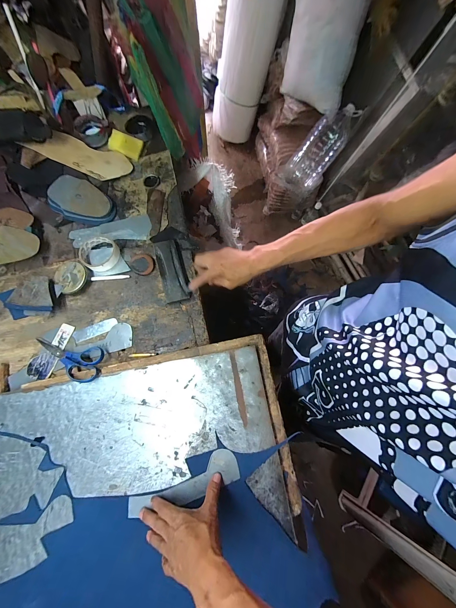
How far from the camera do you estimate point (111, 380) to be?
460mm

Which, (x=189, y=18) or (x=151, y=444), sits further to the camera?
(x=189, y=18)

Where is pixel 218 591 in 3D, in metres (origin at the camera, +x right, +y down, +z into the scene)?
(-0.011, 0.319, 0.256)

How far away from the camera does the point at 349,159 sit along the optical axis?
1.261 meters

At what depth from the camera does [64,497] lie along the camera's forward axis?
0.421m

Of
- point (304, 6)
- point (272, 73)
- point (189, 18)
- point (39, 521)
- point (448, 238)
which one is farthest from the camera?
point (272, 73)

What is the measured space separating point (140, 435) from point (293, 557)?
35.1 centimetres

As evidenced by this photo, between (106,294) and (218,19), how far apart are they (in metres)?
2.149

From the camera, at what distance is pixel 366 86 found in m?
1.368

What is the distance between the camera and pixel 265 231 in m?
1.539

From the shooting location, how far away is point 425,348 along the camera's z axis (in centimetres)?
22.4

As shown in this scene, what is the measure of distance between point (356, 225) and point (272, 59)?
159.4cm

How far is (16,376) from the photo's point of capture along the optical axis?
1.605ft

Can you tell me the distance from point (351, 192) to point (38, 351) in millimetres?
1682

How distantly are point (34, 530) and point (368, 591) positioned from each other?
1473mm

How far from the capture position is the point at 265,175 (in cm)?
159.9

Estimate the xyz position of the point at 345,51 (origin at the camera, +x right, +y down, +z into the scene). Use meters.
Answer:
(0.543, -1.167, 1.066)

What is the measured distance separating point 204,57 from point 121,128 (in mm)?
1714

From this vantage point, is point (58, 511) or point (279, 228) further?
point (279, 228)

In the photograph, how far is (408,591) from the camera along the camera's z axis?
3.284 feet

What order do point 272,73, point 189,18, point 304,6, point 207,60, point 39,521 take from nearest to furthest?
1. point 39,521
2. point 189,18
3. point 304,6
4. point 272,73
5. point 207,60

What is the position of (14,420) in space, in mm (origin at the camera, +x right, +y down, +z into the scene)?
(-414, 226, 448)

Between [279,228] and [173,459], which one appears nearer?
[173,459]
